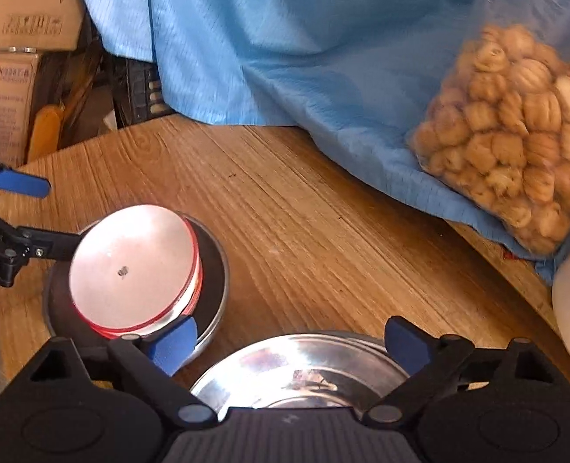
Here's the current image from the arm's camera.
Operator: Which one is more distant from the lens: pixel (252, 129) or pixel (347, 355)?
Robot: Pixel (252, 129)
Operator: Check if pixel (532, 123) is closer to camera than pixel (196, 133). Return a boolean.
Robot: True
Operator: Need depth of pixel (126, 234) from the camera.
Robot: Roughly 18.7 centimetres
